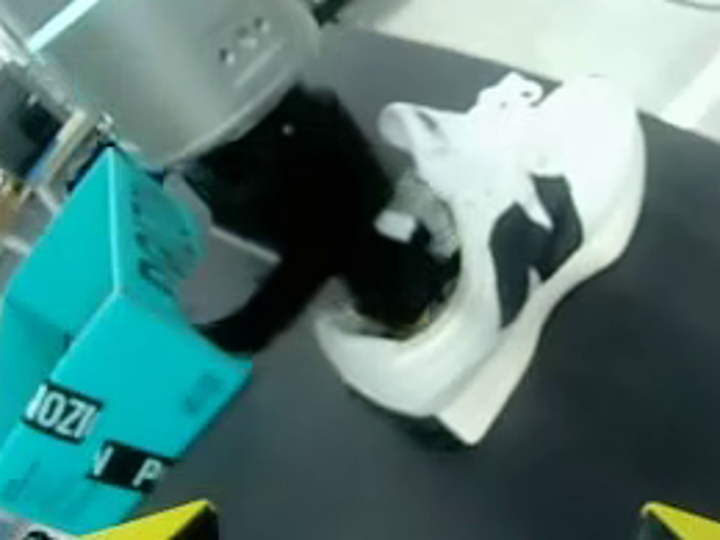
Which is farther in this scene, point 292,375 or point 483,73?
point 483,73

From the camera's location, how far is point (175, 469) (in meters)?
0.537

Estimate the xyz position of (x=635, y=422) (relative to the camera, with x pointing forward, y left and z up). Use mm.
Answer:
(297, -155, -86)

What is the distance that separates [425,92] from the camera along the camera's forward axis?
63.4 cm

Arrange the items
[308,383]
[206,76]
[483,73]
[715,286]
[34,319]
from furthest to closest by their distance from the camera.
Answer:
[34,319], [483,73], [308,383], [715,286], [206,76]

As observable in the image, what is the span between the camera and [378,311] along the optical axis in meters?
0.331

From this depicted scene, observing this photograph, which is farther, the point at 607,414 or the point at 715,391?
the point at 607,414

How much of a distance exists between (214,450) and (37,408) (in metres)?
0.170

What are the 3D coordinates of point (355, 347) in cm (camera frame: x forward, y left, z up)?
(32.5, 0.3, -4.3)

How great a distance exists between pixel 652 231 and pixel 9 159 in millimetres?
2741

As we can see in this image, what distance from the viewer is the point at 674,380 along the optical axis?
0.969 feet

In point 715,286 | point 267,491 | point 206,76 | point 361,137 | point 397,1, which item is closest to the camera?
point 206,76

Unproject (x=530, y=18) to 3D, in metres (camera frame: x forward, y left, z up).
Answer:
(2.036, -0.630, 0.979)

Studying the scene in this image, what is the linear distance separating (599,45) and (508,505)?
1.788 metres

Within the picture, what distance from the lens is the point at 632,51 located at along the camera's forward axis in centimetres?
160.4

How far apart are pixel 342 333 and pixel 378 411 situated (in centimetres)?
11.7

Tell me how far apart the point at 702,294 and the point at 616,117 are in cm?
14.0

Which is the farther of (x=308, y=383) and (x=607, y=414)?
(x=308, y=383)

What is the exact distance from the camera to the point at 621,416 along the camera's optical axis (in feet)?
1.001

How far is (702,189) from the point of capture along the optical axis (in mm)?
349

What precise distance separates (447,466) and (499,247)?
0.478 feet

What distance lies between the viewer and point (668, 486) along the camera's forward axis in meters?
0.265

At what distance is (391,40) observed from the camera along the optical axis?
77.1 cm
